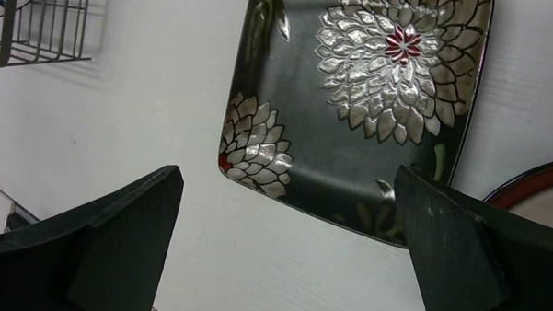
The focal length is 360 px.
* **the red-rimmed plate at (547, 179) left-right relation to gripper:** Right.
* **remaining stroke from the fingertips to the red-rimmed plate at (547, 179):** 35 millimeters.
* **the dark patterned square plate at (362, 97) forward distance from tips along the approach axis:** 122 millimeters.
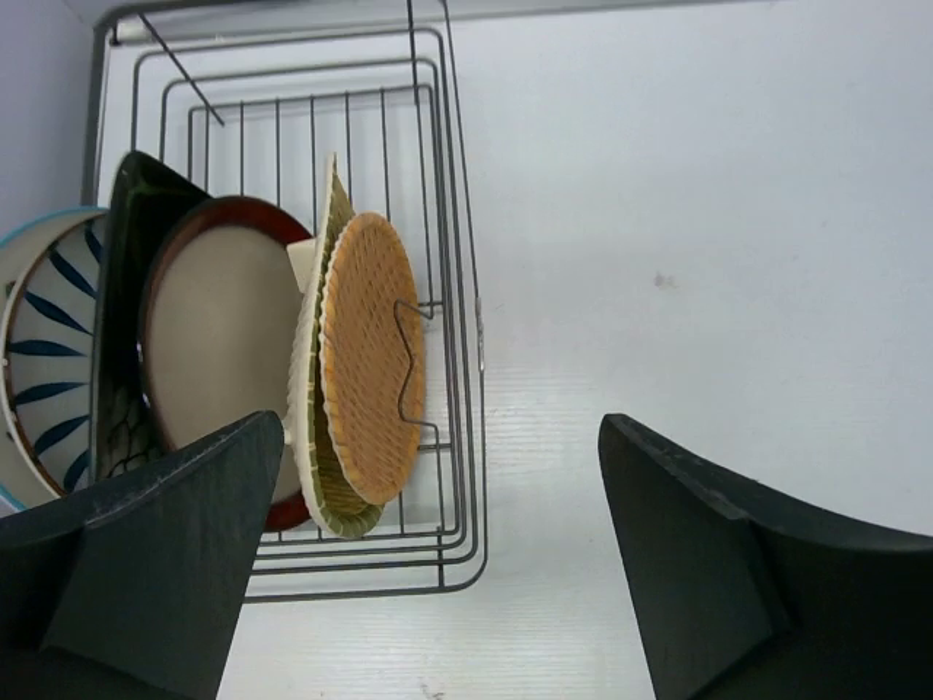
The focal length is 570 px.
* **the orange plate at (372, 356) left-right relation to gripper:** Left.
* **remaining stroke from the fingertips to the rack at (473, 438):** 151 millimeters.
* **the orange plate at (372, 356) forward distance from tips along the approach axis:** 133 millimeters.
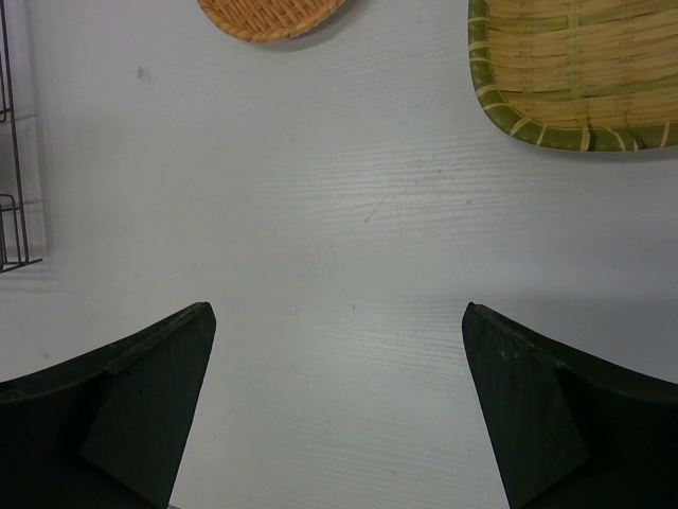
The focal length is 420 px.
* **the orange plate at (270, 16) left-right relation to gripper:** Left.
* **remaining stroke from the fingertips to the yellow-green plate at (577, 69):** 154 millimeters.
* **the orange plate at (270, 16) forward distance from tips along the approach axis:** 262 millimeters.
